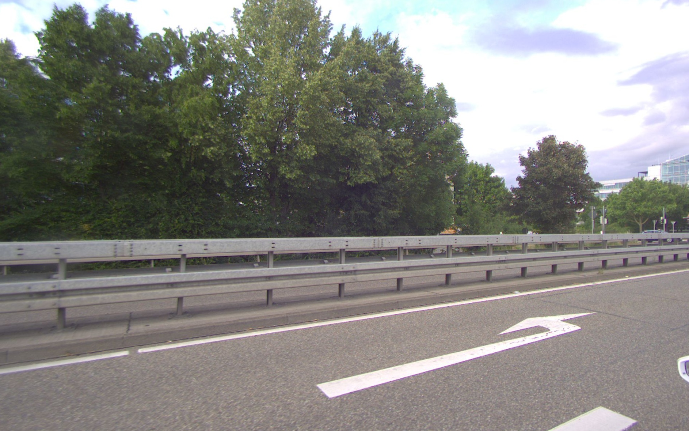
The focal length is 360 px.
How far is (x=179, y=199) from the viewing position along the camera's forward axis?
16.4 m

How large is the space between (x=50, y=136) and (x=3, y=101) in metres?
1.71

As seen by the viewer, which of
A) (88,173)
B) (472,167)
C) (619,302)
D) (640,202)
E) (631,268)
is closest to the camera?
(619,302)

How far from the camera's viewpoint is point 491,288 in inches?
291

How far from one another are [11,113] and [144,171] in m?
4.92

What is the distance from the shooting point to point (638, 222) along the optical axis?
7256cm

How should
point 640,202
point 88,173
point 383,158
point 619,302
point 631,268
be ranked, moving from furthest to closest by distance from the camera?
point 640,202
point 383,158
point 88,173
point 631,268
point 619,302

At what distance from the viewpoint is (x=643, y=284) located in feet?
27.5

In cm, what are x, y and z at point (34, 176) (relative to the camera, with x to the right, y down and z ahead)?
(-1166, -139, 1361)

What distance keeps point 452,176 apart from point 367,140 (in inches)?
339

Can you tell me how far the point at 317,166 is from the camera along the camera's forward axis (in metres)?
18.5

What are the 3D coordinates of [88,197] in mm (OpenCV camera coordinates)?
(-10759, -706, 15214)

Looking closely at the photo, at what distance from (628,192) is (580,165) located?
4607cm

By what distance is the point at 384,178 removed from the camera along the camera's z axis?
69.5 feet

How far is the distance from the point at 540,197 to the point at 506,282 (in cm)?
2687

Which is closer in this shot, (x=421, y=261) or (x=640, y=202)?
(x=421, y=261)

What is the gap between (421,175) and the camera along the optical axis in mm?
20195

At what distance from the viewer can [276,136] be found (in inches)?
686

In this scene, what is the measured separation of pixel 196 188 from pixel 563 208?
1145 inches

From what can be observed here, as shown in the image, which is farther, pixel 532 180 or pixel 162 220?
pixel 532 180

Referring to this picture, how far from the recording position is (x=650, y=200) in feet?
211

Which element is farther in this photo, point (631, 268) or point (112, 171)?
point (112, 171)

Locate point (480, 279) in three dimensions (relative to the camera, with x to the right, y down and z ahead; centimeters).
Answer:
(315, 142, 828)
